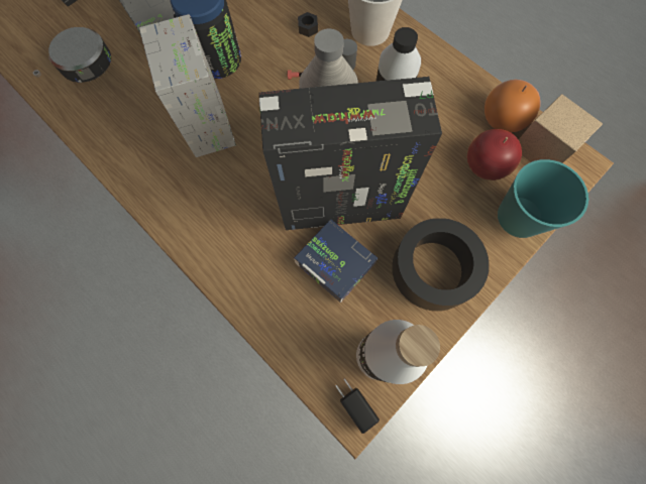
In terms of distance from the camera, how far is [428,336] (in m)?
0.298

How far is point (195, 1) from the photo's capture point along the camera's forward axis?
54.0 cm

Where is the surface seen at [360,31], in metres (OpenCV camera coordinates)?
(0.060, -0.336, 0.641)

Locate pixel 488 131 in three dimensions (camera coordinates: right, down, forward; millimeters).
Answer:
(227, -152, 553)

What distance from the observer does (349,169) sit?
1.363 ft

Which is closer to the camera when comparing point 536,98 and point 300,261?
point 300,261

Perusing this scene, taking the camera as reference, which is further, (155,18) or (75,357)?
(75,357)

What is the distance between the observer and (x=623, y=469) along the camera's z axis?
117.1 centimetres

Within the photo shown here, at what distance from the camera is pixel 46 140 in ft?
4.984

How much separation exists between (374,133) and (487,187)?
294 mm

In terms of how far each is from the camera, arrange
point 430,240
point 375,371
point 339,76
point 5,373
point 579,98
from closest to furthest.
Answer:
point 375,371, point 339,76, point 430,240, point 5,373, point 579,98

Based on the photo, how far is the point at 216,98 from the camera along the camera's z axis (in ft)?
1.655

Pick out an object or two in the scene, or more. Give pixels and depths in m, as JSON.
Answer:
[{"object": "box", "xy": [335, 260], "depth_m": 0.526}, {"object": "nut", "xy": [308, 20], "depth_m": 0.676}, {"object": "plug", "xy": [358, 409], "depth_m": 0.471}, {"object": "bottle", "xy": [392, 351], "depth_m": 0.330}]

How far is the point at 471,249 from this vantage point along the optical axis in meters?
0.509

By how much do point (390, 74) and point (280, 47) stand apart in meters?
0.229

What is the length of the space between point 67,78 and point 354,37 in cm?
46.9

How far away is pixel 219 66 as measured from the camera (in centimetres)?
61.8

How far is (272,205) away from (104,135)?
11.31 inches
